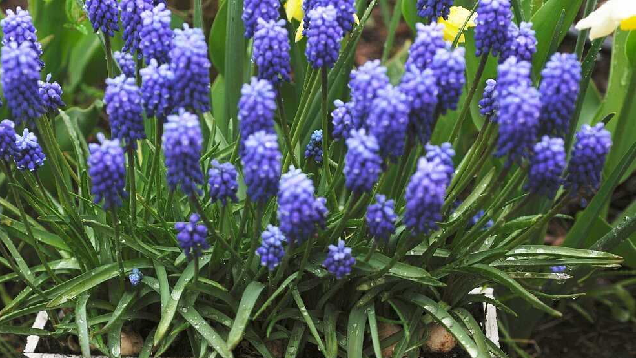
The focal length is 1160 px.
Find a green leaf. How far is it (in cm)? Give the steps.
Location: (244, 313)
Edges: (230, 347), (257, 281)
Size in the image = √((257 - 230)² + (347 - 281)²) = 71 px
Actual size ≈ 4.7 cm
Depth = focal length · actual size / size in the image = 1160 · 4.7 / 71 = 76.8 cm
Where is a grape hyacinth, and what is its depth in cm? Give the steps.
Location: (190, 69)
Edges: (186, 23), (194, 108)
Size in the image = √((194 - 186)² + (108 - 23)²) = 85 px
Actual size ≈ 5.0 cm
Depth = focal length · actual size / size in the image = 1160 · 5.0 / 85 = 68.2 cm
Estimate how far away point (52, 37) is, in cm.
100.4
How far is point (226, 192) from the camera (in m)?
0.714
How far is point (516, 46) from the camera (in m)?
0.718
